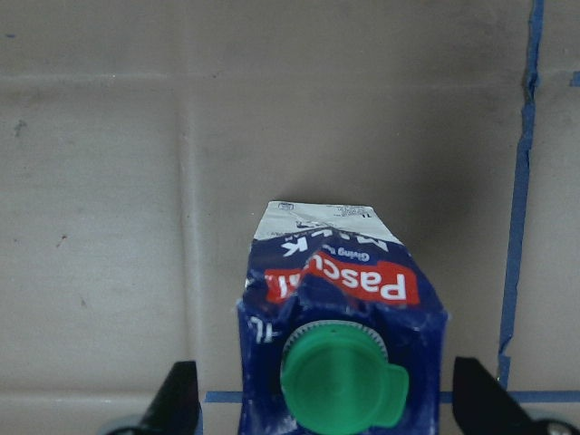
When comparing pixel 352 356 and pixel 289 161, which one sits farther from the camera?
pixel 289 161

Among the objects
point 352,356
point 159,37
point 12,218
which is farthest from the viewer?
point 12,218

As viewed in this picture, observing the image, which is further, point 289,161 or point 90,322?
point 90,322

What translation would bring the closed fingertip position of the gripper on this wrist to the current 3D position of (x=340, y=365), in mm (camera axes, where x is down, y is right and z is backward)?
(-17, 1, 45)

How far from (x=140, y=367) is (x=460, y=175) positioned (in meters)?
0.279

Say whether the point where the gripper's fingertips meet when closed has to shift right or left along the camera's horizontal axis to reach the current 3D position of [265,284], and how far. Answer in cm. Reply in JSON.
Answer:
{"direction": "left", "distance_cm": 2.1}

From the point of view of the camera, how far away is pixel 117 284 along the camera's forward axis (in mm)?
313

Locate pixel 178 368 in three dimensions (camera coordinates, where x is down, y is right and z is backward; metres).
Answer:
(0.049, -0.037, -0.139)

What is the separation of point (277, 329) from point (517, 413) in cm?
6.7

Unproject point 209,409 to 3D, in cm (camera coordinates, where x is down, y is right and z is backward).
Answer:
(15.0, -6.4, -33.1)

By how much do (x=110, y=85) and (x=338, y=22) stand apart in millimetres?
159

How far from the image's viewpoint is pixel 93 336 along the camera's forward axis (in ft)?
1.054

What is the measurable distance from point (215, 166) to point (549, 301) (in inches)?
10.36

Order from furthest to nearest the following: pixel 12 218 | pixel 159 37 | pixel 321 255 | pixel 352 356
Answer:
pixel 12 218 → pixel 159 37 → pixel 321 255 → pixel 352 356

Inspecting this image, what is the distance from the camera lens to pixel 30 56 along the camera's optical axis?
0.929 ft

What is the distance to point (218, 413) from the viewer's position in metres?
0.331

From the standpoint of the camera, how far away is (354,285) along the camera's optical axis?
0.136m

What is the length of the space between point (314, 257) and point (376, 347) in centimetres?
3.7

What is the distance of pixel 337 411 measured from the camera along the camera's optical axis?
11.7 cm

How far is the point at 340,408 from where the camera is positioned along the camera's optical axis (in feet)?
0.383

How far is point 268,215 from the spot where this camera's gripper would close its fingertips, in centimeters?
11.6

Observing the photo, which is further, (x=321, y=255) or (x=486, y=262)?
(x=486, y=262)

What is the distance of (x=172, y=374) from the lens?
0.134 metres

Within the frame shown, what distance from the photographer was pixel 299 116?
0.945ft

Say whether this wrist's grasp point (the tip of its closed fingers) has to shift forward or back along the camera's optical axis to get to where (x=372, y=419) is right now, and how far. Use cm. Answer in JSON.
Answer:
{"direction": "back", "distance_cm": 4.3}

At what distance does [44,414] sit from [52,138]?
8.63 inches

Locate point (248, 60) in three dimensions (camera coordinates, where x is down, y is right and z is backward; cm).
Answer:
(-10.6, -2.8, -28.1)
